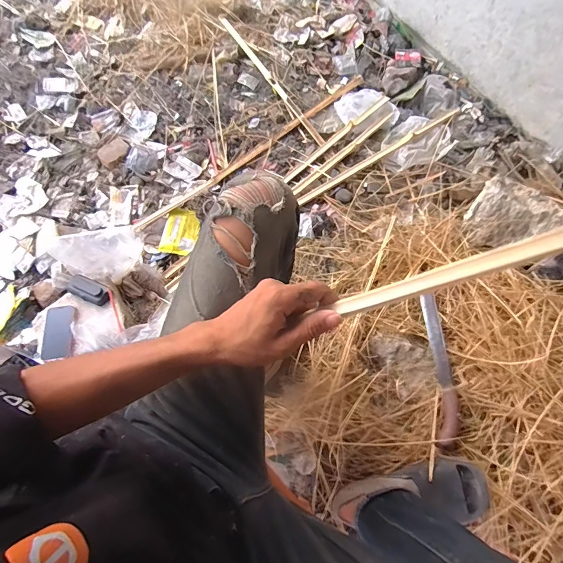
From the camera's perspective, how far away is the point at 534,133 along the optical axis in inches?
40.06

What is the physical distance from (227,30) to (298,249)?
89.5cm

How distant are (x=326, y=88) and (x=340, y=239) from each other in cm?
62.2

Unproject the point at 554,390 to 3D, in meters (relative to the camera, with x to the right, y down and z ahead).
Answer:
(0.597, 0.239, 0.759)

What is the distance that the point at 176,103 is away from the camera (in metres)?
1.170

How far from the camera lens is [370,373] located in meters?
0.842

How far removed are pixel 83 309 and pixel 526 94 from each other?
134.0cm

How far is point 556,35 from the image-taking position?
850 millimetres

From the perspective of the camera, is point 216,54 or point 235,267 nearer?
point 235,267

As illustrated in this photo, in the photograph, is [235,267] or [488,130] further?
[488,130]

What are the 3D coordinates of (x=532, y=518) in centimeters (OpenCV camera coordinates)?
(49.8, 47.0, 68.9)

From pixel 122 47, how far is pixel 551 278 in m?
1.561

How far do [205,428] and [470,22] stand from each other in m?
1.305

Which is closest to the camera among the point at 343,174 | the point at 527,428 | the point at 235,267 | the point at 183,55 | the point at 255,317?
the point at 255,317

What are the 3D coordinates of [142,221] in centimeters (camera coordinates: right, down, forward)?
(-40.3, -17.5, 99.0)

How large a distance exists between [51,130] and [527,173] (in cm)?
147.5

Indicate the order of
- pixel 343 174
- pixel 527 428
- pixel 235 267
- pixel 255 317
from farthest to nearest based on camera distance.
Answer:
pixel 343 174 > pixel 527 428 > pixel 235 267 > pixel 255 317

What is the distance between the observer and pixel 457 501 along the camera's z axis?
67.7 cm

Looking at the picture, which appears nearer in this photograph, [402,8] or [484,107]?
[484,107]

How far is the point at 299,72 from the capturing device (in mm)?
1204

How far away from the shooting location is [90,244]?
0.854 m

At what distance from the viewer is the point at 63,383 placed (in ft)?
1.086

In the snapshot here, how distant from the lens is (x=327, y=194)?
1013mm
